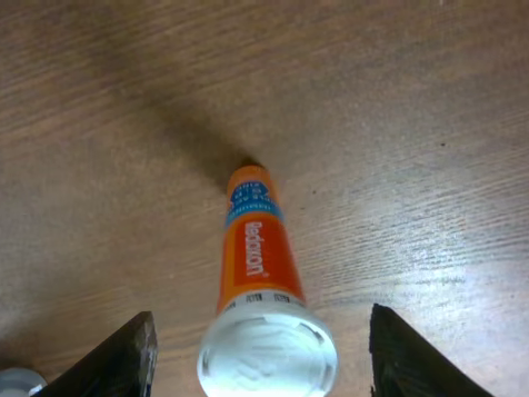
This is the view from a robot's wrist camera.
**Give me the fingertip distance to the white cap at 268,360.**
11 mm

